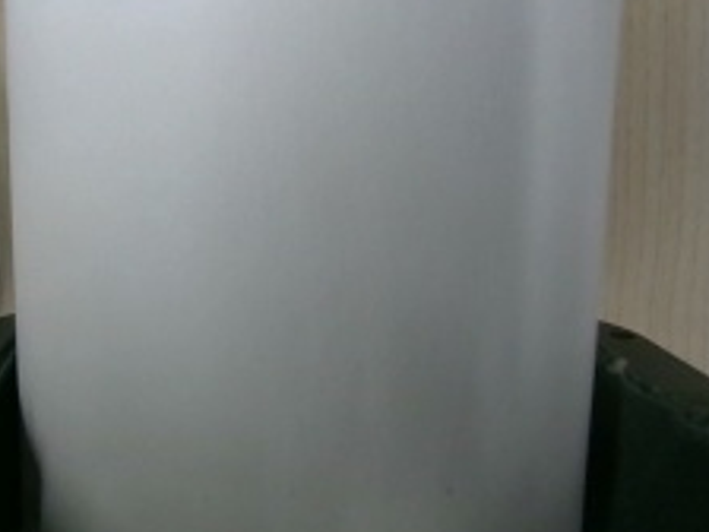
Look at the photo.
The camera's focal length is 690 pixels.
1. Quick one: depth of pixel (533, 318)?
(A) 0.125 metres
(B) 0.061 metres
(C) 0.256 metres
(B) 0.061 metres
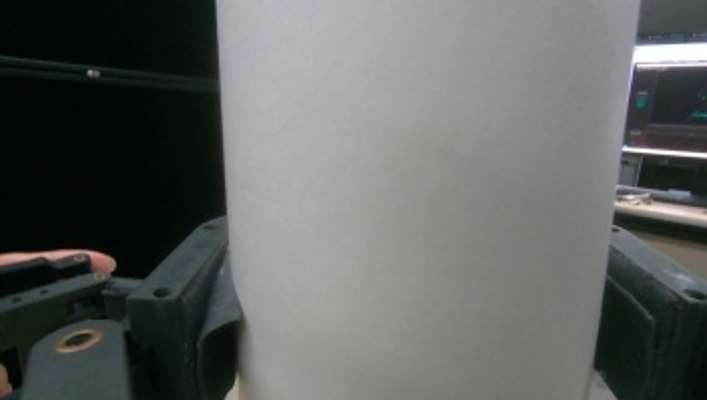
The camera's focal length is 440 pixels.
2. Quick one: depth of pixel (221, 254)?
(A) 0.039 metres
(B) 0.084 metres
(B) 0.084 metres
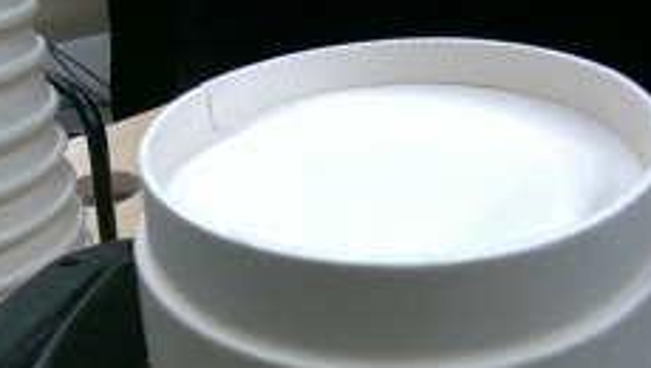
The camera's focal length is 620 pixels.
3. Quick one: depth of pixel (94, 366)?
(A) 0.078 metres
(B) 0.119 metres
(A) 0.078 metres
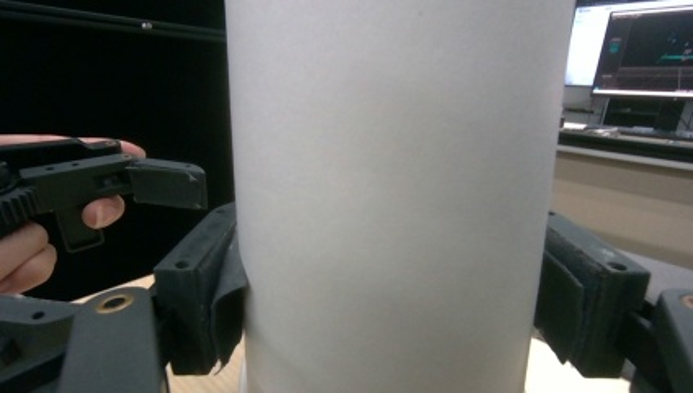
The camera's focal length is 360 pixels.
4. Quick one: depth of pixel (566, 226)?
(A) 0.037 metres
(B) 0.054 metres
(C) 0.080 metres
(C) 0.080 metres
